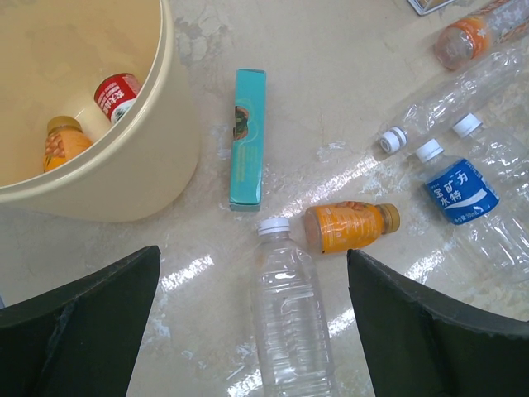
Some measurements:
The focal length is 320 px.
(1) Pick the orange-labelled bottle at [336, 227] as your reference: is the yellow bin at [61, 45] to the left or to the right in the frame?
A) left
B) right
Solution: A
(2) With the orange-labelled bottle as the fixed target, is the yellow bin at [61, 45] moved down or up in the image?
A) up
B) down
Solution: B
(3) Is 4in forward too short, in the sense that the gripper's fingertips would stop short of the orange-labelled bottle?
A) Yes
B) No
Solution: A
